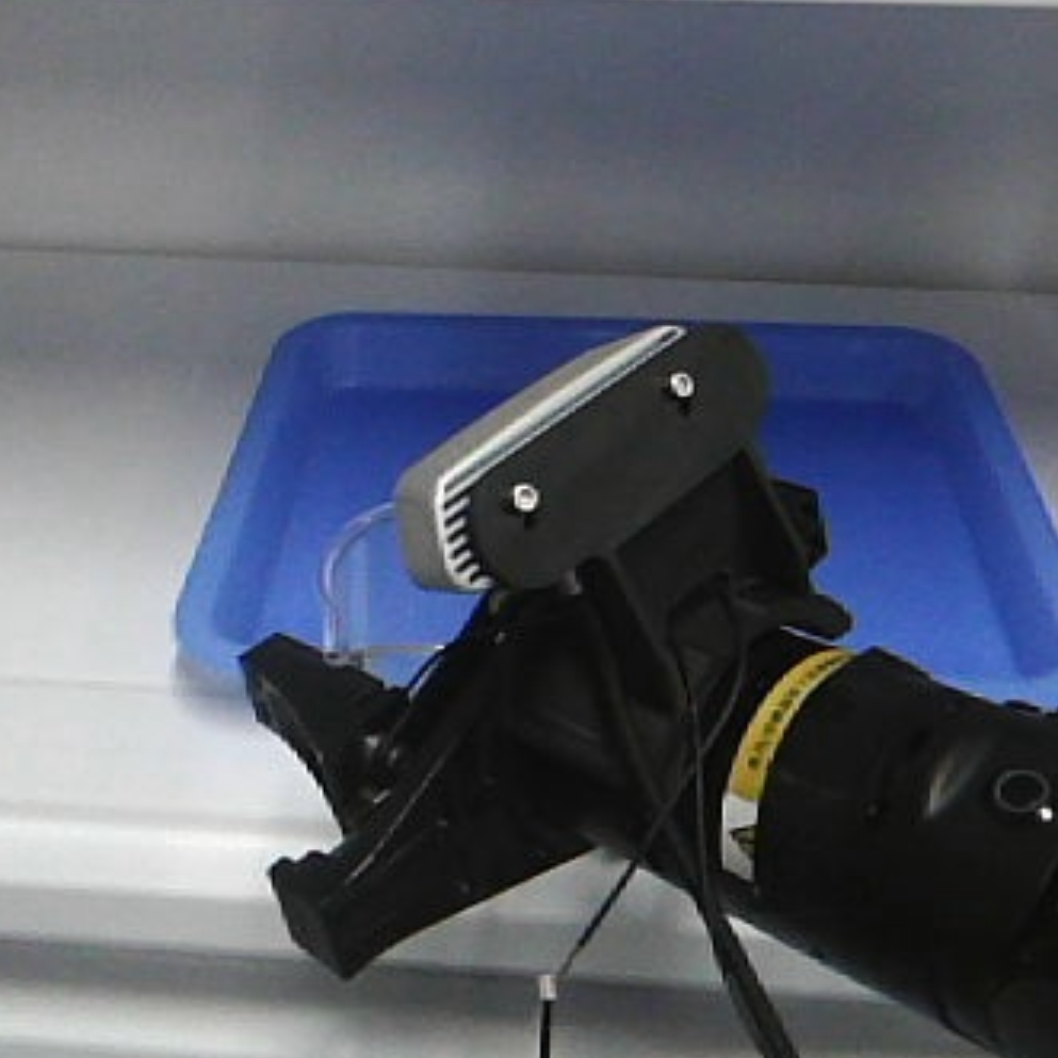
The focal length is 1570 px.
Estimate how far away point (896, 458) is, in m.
0.710
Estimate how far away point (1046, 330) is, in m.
0.827
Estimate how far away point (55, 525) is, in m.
0.669
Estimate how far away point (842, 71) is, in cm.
84.0
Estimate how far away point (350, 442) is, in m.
0.728
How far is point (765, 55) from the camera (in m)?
0.840
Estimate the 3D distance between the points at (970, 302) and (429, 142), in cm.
31.0
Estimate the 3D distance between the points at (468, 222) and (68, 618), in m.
0.366
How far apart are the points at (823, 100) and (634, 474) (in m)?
0.581
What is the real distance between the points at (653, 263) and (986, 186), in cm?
18.7
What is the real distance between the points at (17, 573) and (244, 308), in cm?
23.9
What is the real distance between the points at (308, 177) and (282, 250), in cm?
4.7
